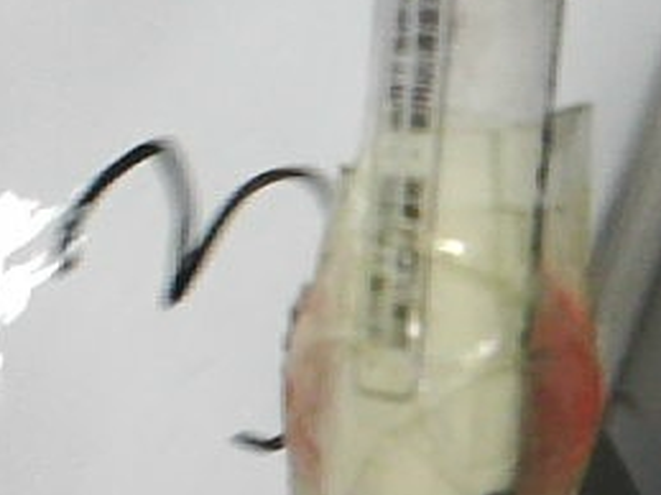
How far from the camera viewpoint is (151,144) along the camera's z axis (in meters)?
0.267

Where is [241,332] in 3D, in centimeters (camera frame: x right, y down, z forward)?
(-1.9, 1.8, 26.9)

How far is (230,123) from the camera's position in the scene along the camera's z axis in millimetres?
276

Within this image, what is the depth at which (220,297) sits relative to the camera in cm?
26.8

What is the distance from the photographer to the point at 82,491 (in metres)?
0.249

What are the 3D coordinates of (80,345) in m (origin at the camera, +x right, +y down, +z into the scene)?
(-0.050, 0.020, 0.254)

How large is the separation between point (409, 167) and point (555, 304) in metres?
0.017

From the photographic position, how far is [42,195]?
25.5 cm

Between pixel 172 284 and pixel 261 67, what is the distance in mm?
54

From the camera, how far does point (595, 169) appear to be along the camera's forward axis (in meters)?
0.318

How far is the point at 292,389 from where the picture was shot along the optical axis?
0.110 metres

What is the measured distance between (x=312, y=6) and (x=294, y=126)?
29 mm

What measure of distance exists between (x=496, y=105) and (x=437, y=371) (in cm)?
2.0

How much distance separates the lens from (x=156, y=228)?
0.868 ft

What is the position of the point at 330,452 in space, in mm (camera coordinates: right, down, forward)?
(0, 16, 100)

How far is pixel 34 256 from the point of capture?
25.3cm
